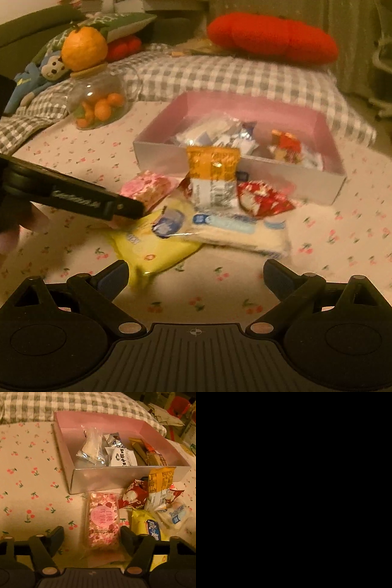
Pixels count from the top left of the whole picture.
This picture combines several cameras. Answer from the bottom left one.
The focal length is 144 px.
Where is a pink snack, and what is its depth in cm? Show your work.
Position in the image: (102, 518)
Edges: (88, 520), (119, 521)
Apparent size = √((119 - 88)² + (521 - 520)²) = 31 px
Real size ≈ 3.4 cm
Distance from the camera = focal length · real size / apparent size = 144 · 3.4 / 31 = 15.8 cm
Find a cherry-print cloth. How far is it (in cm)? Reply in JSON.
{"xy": [2, 487], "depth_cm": 18.7}
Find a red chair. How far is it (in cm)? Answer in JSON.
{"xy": [178, 405], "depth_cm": 107.2}
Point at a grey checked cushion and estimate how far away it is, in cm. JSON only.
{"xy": [54, 400], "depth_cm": 30.5}
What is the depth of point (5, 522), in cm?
15.8
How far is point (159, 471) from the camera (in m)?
0.169
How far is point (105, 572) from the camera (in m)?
0.061
